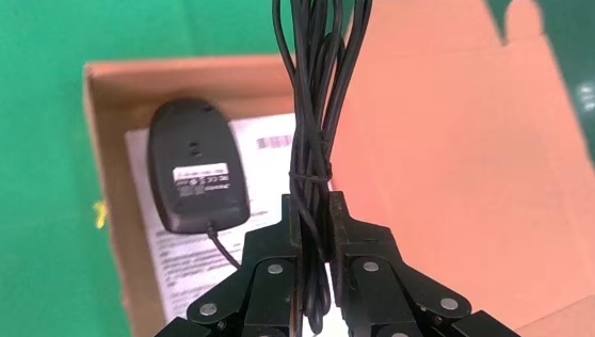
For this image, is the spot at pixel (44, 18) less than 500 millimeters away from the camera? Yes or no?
Yes.
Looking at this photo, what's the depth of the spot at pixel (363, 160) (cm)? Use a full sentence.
The distance from the camera to the spot at pixel (363, 160) is 33.3 centimeters.
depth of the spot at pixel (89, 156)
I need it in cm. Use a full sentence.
The spot at pixel (89, 156) is at a depth of 29.1 centimeters.
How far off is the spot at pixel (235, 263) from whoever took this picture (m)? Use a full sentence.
The spot at pixel (235, 263) has a depth from the camera of 0.293 meters.
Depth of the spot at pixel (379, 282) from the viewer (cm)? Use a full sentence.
Looking through the camera, the spot at pixel (379, 282) is about 10.6 centimeters away.
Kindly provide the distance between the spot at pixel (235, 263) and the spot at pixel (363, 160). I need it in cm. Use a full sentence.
Taking depth into account, the spot at pixel (235, 263) and the spot at pixel (363, 160) are 11.6 centimeters apart.
